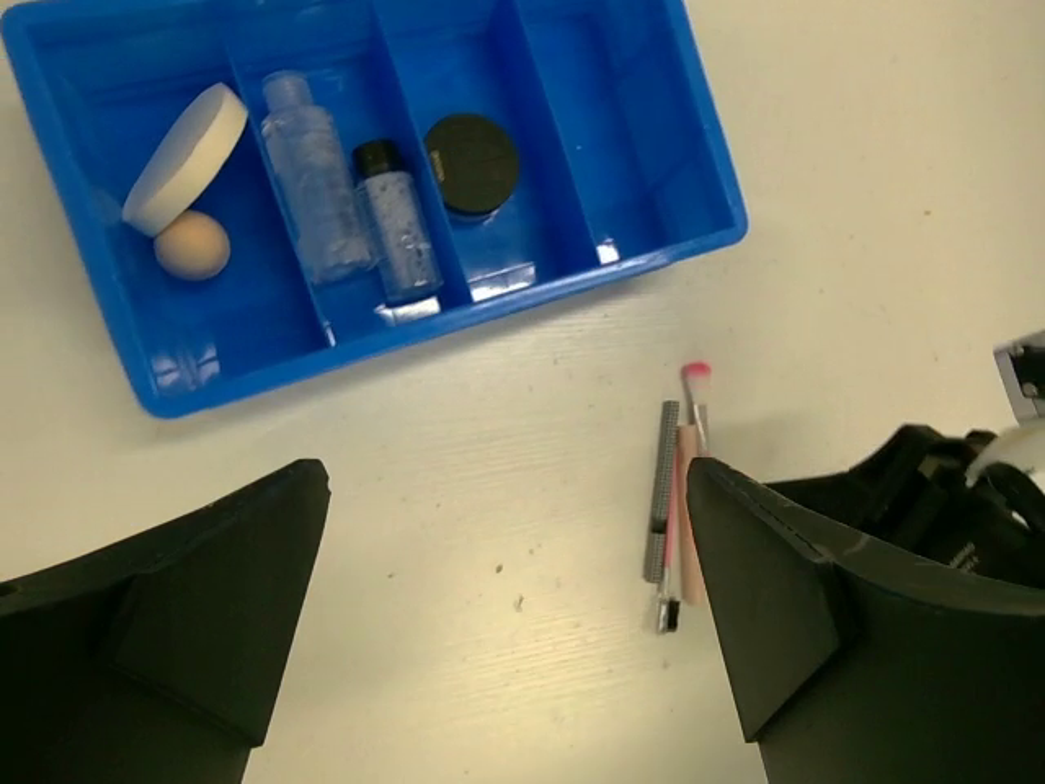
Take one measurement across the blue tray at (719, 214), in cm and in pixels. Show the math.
Real span: about 34.9 cm
Edges: (68, 221), (691, 26)
Span in pixels = sqrt((691 - 68)^2 + (221 - 26)^2) = 653 px
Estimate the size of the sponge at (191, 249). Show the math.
Real span: about 3.7 cm
Edges: (168, 273), (218, 223)
Span in pixels = sqrt((218 - 168)^2 + (273 - 223)^2) = 71 px
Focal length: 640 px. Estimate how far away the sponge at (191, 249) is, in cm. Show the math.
Depth = focal length * real span / span in pixels = 640 * 3.7 / 71 = 33.4 cm
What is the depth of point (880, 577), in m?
0.076
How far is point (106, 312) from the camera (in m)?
0.293
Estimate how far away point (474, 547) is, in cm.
42.1
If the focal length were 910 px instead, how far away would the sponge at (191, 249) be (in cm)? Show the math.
Depth = focal length * real span / span in pixels = 910 * 3.7 / 71 = 47.4 cm
